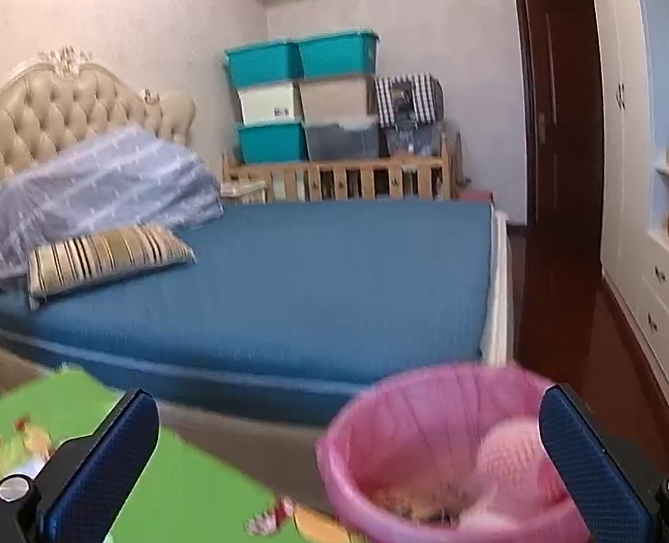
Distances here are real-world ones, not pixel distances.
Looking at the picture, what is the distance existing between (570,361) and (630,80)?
1.364 metres

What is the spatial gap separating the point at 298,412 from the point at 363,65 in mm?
2776

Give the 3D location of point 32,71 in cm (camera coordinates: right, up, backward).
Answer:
(-152.3, 98.9, -175.4)

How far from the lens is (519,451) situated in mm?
339

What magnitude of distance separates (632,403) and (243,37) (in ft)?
12.920

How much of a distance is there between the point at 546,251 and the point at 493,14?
2072mm

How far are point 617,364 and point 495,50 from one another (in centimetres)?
286.0

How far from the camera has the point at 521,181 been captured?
11.981ft

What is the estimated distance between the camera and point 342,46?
298.8cm

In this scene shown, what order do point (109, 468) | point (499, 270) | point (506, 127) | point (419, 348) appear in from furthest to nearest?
1. point (506, 127)
2. point (499, 270)
3. point (419, 348)
4. point (109, 468)

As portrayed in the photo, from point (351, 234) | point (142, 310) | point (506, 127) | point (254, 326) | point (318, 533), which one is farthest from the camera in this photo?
point (506, 127)

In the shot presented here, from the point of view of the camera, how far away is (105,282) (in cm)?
130.4

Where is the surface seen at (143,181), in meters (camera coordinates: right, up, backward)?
(-0.844, 0.391, -1.865)

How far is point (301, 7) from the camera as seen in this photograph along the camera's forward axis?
12.737 ft

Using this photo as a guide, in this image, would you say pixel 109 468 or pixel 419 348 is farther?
pixel 419 348

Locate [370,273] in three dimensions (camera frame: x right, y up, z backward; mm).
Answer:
(98, -5, -1247)

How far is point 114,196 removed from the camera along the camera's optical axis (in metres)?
1.743

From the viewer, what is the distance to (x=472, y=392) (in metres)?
0.452

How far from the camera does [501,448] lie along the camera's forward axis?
35.7 cm

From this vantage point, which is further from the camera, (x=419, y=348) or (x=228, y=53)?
(x=228, y=53)

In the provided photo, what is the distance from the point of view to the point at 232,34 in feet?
11.518

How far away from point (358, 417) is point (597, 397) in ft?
4.977

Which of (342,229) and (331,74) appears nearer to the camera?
(342,229)
